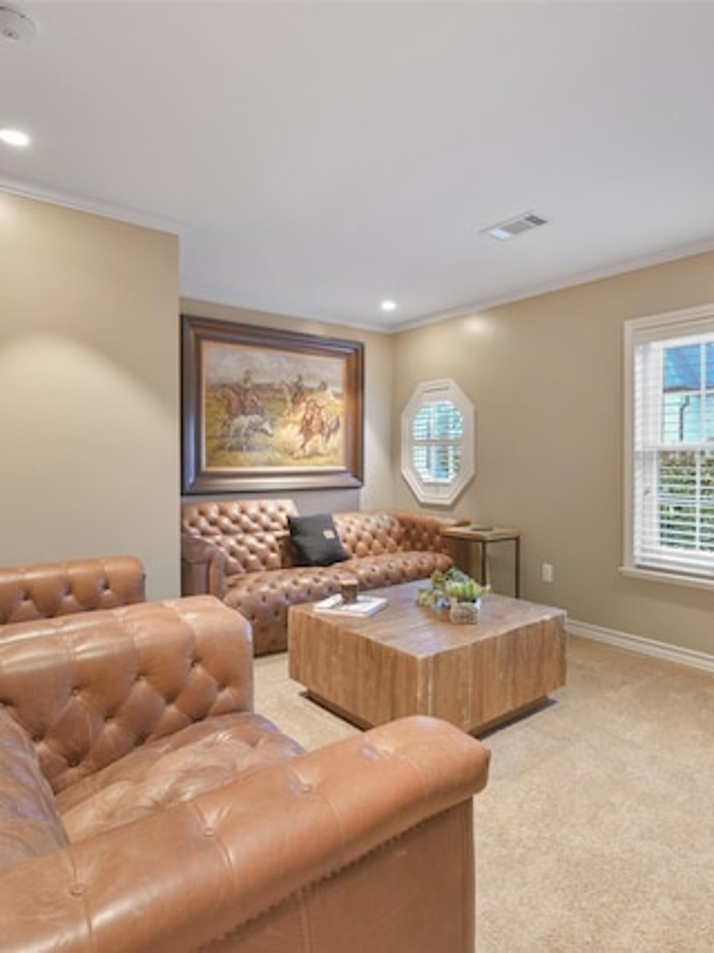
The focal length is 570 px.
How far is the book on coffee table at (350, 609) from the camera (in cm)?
305.2
